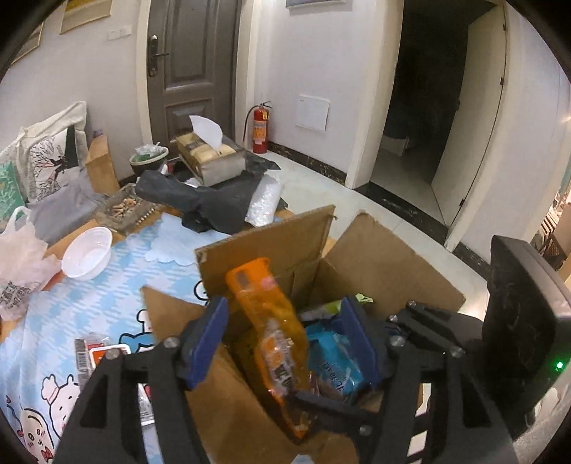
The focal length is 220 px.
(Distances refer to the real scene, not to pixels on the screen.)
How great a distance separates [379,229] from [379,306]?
79mm

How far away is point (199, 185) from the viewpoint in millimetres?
369

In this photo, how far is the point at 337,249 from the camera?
23.2 centimetres

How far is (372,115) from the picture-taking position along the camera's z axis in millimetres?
1204

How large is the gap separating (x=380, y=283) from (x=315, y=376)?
11.3 cm

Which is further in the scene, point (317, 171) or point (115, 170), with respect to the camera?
point (317, 171)

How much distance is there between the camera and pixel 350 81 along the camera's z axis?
1133mm

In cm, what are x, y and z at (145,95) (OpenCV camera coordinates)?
(-100.7, -106.4, 107.5)

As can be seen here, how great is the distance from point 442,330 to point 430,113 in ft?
9.316

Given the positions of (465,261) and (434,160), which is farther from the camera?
(434,160)

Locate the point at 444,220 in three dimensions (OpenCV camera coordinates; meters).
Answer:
(1.308, -0.171, 1.432)

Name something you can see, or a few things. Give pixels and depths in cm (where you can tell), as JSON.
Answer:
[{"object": "open cardboard box", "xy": [385, 263], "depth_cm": 20.1}, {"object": "white bowl", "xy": [87, 252]}, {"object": "blue checked tablecloth", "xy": [106, 295], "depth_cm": 28.4}, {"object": "plastic bag", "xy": [18, 256]}, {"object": "orange snack pack", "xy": [275, 321], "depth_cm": 14.4}, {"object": "tissue box", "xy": [210, 157], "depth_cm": 36.4}]

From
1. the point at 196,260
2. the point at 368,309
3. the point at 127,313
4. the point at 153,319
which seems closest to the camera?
the point at 153,319

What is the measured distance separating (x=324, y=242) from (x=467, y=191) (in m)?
1.585

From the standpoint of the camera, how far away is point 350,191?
1590mm

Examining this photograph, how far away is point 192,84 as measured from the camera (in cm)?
143.3

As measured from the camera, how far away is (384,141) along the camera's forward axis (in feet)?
8.310

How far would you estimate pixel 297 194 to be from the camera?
1496mm
